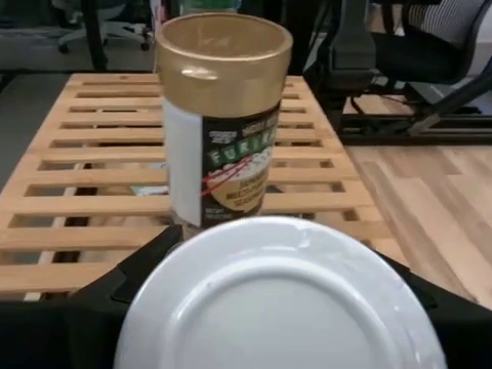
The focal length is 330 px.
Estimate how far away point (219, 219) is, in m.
0.18
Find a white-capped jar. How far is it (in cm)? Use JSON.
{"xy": [279, 297], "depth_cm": 5.9}
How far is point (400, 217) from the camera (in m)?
0.45
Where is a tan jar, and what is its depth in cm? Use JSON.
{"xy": [220, 113], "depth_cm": 13.6}
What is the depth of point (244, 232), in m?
0.06
